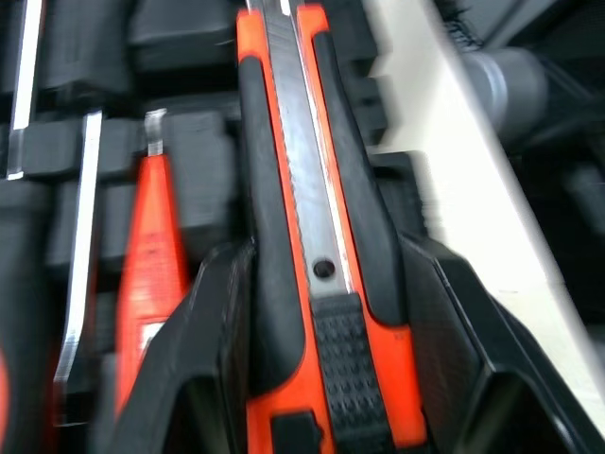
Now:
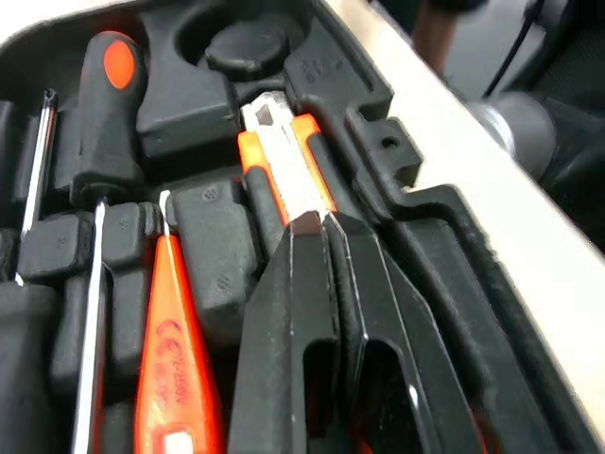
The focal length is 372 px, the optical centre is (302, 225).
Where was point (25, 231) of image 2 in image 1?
[22, 130]
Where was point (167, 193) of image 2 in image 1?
[160, 113]
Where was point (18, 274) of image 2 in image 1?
[20, 171]
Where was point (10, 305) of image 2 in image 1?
[13, 199]
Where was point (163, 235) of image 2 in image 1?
[152, 155]
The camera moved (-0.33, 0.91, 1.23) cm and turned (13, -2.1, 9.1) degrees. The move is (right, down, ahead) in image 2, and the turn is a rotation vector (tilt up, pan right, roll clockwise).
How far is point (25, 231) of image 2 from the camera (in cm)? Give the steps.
Same point in image 1: (22, 130)
Lens distortion: small
Without the rotation = (22, 130) rotated by (-13, 2.1, -9.1) degrees = (43, 259)
Disparity in y = 259 − 231 = 28 px
Pixels from centre = 259 − 225 = 34 px
Depth = (focal length × move down − pixels from centre × move ahead) ÷ disparity = (372 × 0.91 − 34 × 1.23) ÷ 28 = (338.52 − 41.82) ÷ 28 = 296.7 ÷ 28 = 10.6 cm
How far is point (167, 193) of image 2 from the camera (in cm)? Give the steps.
Same point in image 1: (160, 113)
Lens distortion: small
Without the rotation = (160, 113) rotated by (-13, 2.1, -9.1) degrees = (171, 222)
Disparity in y = 222 − 193 = 29 px
Pixels from centre = 222 − 225 = -3 px
Depth = (focal length × move down − pixels from centre × move ahead) ÷ disparity = (372 × 0.91 − (-3) × 1.23) ÷ 29 = (338.52 − (-3.69)) ÷ 29 = 342.21 ÷ 29 = 11.8 cm
